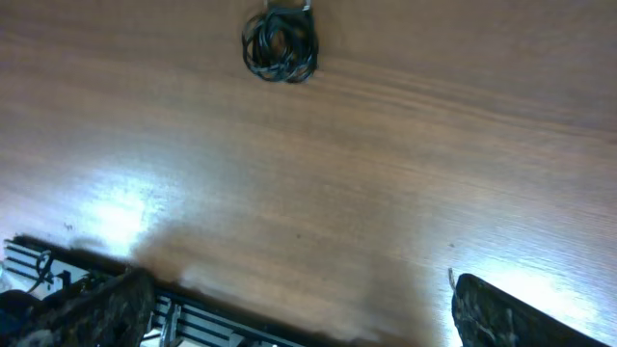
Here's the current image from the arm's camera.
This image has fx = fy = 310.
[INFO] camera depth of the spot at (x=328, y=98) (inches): 15
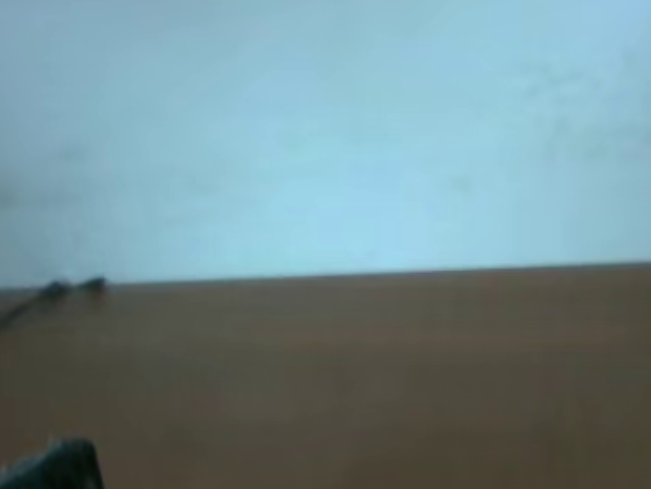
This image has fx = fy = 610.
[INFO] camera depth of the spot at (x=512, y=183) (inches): 24
